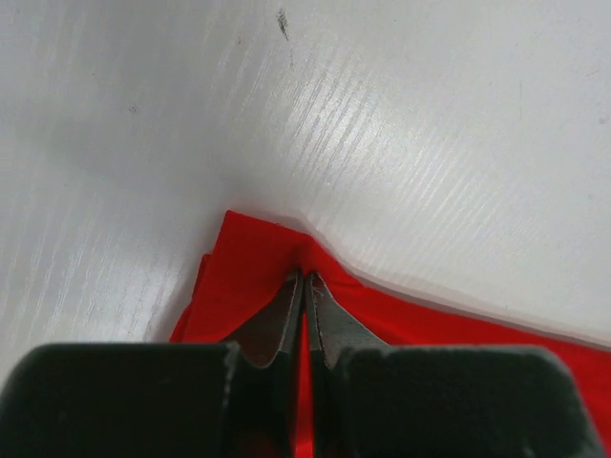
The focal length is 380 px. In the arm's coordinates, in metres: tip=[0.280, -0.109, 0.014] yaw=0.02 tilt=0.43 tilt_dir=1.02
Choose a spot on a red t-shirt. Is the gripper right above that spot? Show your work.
Red t-shirt: pixel (253, 272)
Where the gripper would land: (300, 269)
Offset right in the picture ~ -0.020 m
Offset up in the picture ~ 0.004 m
Picture right, in the arm's axes = (cos(yaw), sin(yaw)) = (cos(0.02), sin(0.02)) = (1.000, 0.020)
Picture up, in the arm's axes = (-sin(yaw), cos(yaw)) = (-0.020, 1.000)
Move = offset right * picture right + offset up * picture up = -0.020 * (1.000, 0.020) + 0.004 * (-0.020, 1.000) = (-0.020, 0.004) m
Goal = tip + move = (0.280, -0.109) + (-0.020, 0.004) = (0.260, -0.105) m
Distance to move = sqrt((-0.020)**2 + 0.004**2) = 0.02040 m
Lined up (within 0.02 m)? 0.02040 >= 0.02, so no
